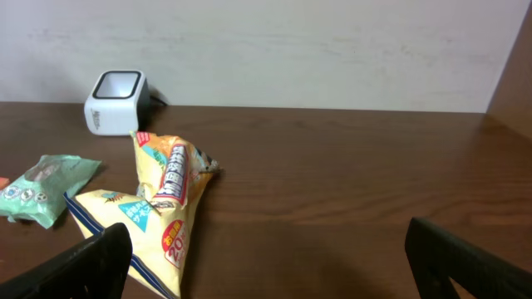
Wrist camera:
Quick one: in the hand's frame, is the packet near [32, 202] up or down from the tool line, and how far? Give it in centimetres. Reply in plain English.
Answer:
For the arm to point straight at the packet near [32, 202], its up/down shift in the gripper's own frame is 10.2 centimetres down.
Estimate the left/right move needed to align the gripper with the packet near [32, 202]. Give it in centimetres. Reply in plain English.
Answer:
The off-center distance of the packet near [32, 202] from the gripper centerline is 25.1 centimetres left.
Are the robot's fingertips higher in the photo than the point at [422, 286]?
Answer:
Yes.
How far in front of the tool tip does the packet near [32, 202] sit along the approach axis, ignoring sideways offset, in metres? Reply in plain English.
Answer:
In the pointing direction, the distance still to close between the jaws and the packet near [32, 202] is 0.164 metres.
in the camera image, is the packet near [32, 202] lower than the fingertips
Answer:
No.
